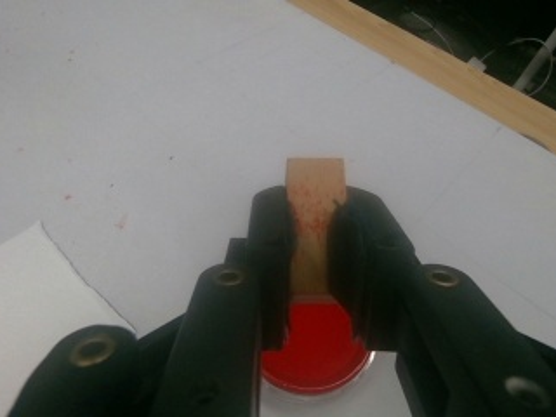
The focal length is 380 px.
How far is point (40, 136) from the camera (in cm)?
27.8
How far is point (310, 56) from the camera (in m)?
0.369
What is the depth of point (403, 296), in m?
0.070
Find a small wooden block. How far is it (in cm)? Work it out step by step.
Location: (315, 174)
Edge pixels: (315, 158), (315, 296)
Apparent size = 296 - 158 = 138 px
Real size: about 3.5 cm
Distance = focal length * real size / apparent size = 380 * 3.5 / 138 = 9.6 cm
